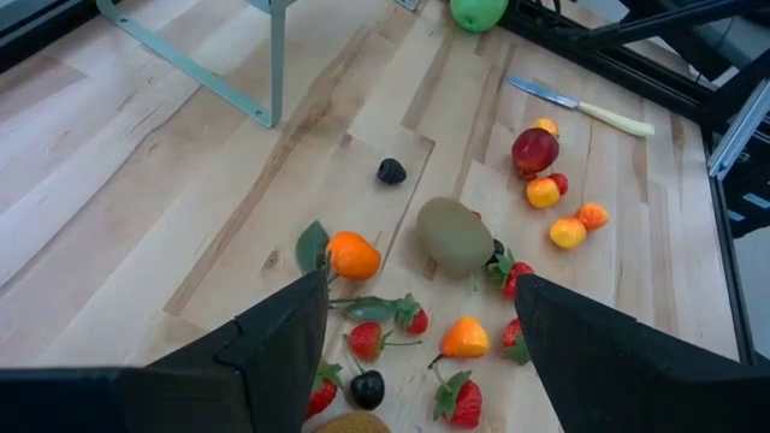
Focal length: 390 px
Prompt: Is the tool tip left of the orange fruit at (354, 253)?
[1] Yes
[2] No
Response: 2

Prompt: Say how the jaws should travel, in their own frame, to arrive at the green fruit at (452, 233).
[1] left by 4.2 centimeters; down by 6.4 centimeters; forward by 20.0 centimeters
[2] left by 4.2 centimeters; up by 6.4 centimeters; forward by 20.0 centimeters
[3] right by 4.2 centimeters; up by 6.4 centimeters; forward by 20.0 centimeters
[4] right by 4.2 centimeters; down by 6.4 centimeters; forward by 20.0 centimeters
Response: 4

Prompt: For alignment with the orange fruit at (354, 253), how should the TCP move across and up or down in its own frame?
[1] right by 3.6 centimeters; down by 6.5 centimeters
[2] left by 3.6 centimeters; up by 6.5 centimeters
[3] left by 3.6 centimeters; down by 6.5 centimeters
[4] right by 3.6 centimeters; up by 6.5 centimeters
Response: 3

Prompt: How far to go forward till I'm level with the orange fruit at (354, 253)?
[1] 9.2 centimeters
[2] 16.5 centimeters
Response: 2

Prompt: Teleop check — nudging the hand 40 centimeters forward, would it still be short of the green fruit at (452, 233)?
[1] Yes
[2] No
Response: 2

